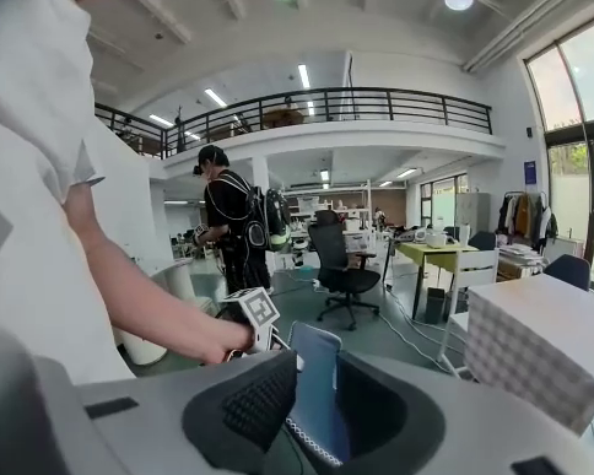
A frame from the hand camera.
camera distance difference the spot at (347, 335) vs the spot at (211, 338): 1.26 m
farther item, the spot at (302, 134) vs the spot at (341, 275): The spot at (302, 134)
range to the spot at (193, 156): 3.61 m
